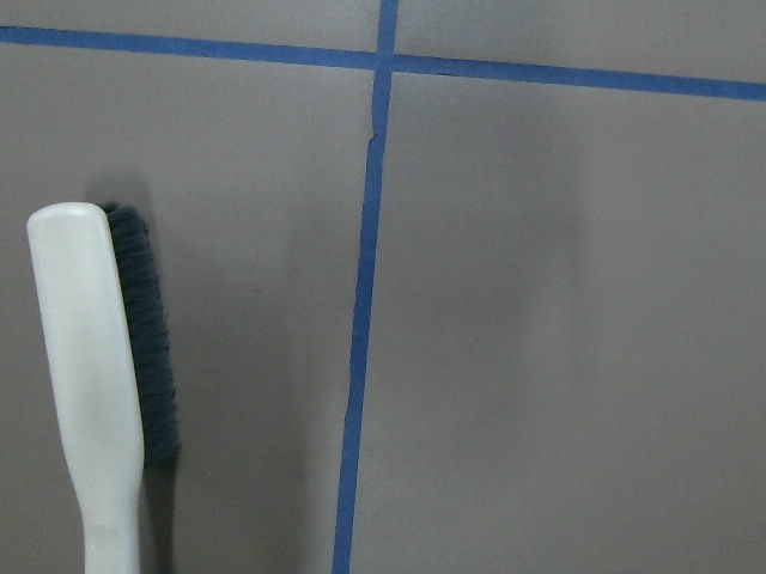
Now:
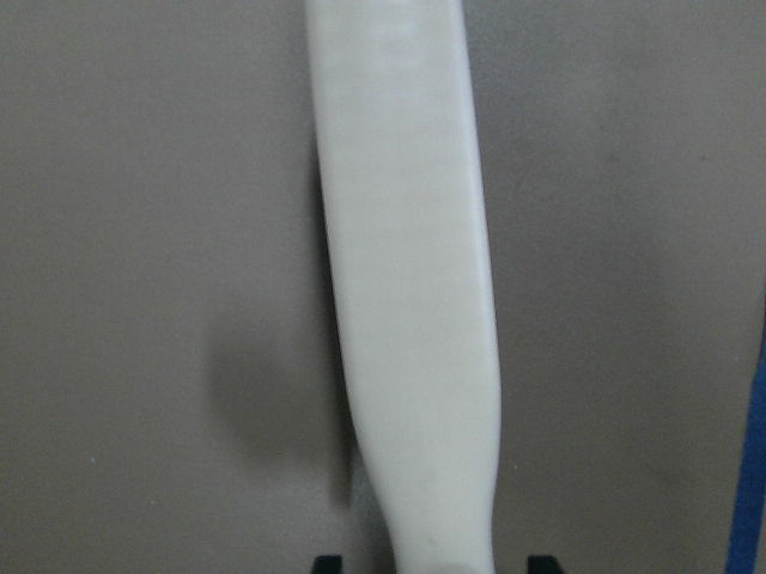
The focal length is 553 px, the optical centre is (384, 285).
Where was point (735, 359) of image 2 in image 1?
[337, 407]
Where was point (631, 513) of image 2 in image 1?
[281, 500]
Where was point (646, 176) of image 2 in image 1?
[279, 303]
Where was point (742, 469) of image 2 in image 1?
[345, 471]
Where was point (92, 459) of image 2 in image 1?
out of view
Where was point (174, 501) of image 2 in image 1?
[17, 504]
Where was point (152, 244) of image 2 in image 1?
out of view
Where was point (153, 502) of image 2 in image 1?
[5, 505]
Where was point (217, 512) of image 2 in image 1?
[42, 509]
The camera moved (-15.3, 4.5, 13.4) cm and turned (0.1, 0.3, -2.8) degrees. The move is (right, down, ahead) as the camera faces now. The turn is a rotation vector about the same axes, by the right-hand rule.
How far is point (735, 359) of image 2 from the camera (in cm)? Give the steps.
Same point in image 1: (337, 407)
Lens distortion: small
With the camera's turn undone = (337, 407) rotated by (-0.1, -0.3, 2.8) degrees = (328, 406)
Disparity in x = 328 - 735 = -407 px
Pixels from centre = 328 - 384 = -56 px
Depth = (focal length · move right - pixels from centre · move ahead) / disparity = (553 · (-15.3) - (-56) · 13.4) / (-407) = (-8460.9 - (-750.4)) / (-407) = -7710.5 / (-407) = 18.9 cm
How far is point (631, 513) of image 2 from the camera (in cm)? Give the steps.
Same point in image 1: (281, 500)
Lens distortion: small
With the camera's turn undone = (281, 500) rotated by (-0.1, -0.3, 2.8) degrees = (268, 496)
Disparity in x = 268 - 631 = -363 px
Pixels from centre = 268 - 384 = -116 px
Depth = (focal length · move right - pixels from centre · move ahead) / disparity = (553 · (-15.3) - (-116) · 13.4) / (-363) = (-8460.9 - (-1554.4)) / (-363) = -6906.5 / (-363) = 19.0 cm
